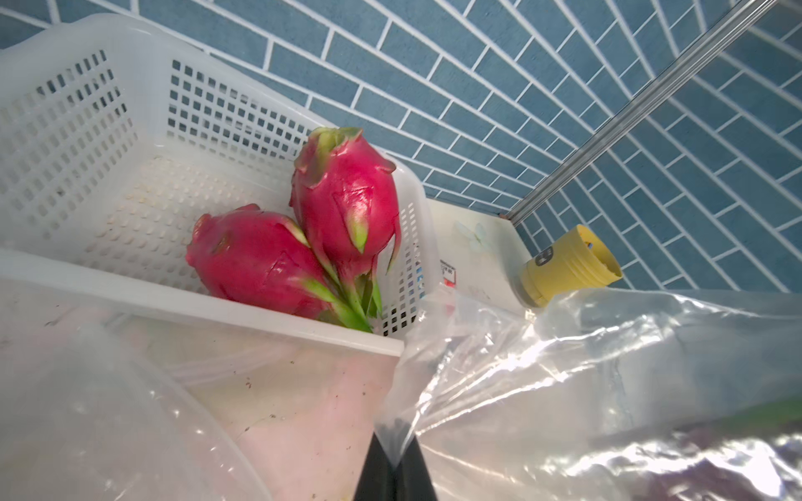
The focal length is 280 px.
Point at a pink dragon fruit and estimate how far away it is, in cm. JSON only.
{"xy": [343, 201], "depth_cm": 21.9}
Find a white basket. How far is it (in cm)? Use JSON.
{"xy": [143, 138], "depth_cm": 29.9}
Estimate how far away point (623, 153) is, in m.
0.620
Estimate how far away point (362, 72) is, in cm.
39.2
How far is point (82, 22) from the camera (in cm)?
22.4
